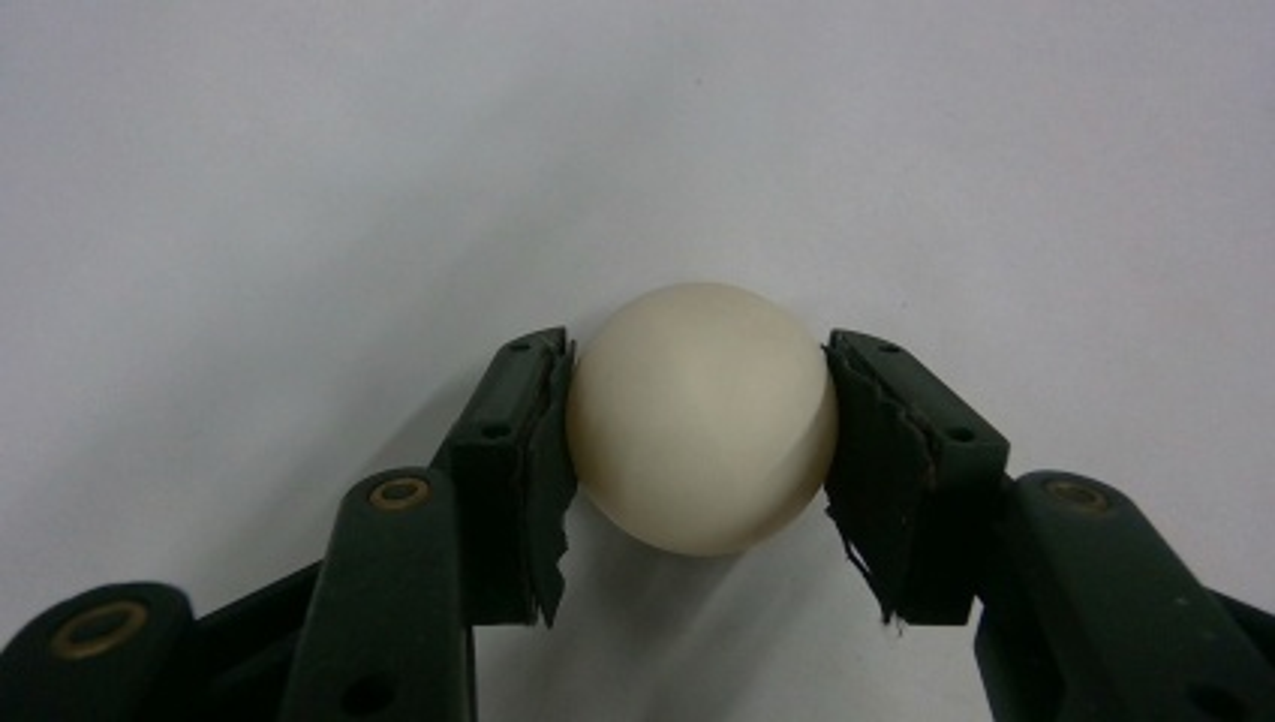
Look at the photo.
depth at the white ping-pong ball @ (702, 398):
7.3 cm
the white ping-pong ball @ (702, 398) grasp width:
3.3 cm
